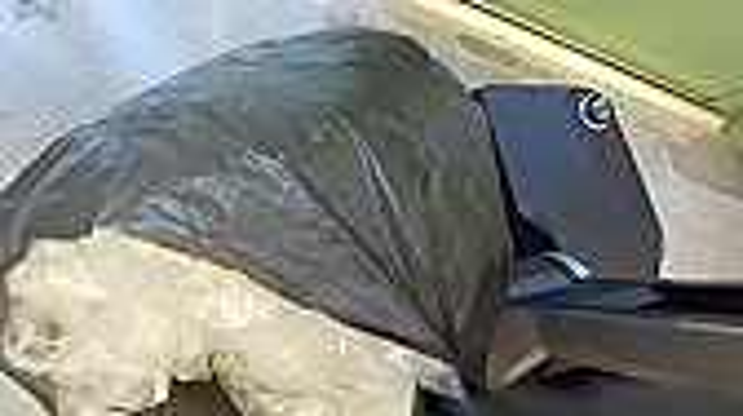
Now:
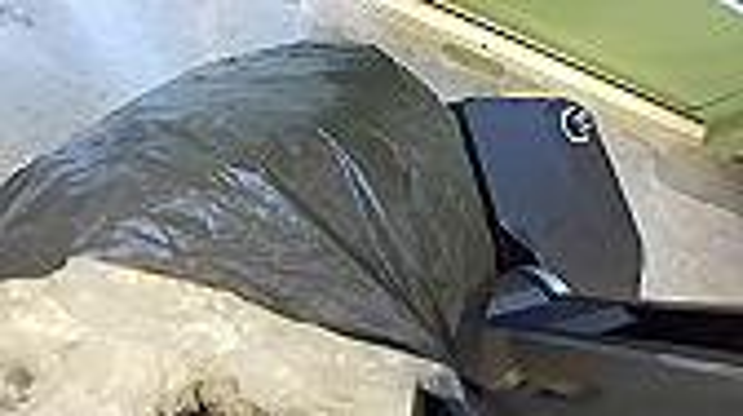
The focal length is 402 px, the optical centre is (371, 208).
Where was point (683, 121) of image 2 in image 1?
[701, 112]
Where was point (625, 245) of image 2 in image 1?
[645, 233]
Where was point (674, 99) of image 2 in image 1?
[692, 90]
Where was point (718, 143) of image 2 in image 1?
[736, 135]
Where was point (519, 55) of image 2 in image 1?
[536, 46]
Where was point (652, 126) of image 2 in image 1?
[669, 117]
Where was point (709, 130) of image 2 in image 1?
[727, 121]
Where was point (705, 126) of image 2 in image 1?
[723, 117]
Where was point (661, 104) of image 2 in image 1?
[679, 94]
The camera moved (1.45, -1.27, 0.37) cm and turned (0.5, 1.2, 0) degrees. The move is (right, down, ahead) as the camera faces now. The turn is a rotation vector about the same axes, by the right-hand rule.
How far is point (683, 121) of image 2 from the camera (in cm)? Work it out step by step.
In image 1: (701, 112)
Lens distortion: small
Corrected for the turn = (701, 112) rotated by (-0.5, -1.2, 0) degrees = (687, 117)
Disparity in x = 687 - 683 = 4 px, too small to triangulate
Depth by eye: about 117.2 cm
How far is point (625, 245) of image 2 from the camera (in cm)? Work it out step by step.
In image 1: (645, 233)
Lens distortion: small
Corrected for the turn = (645, 233) rotated by (-0.5, -1.2, 0) degrees = (633, 236)
Disparity in y = 236 - 245 = -9 px, too small to triangulate
Depth by eye: about 57.8 cm
